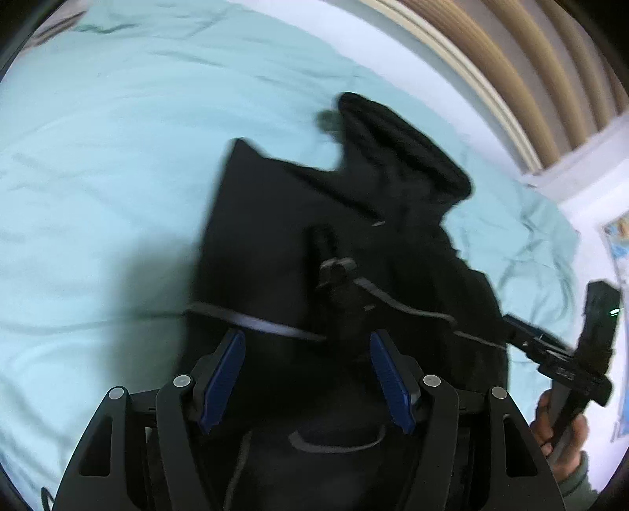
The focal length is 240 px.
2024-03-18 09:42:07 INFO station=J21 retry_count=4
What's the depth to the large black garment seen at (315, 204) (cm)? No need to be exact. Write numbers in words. twenty-three centimetres
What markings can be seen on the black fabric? Thin, light grey stripes or piping
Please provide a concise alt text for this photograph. A black garment lies on a pale blue sheet in front of a two-fingered gripper, with another handheld device at the right.
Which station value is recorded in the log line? J21
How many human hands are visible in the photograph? One human hand is visible, at the right side.
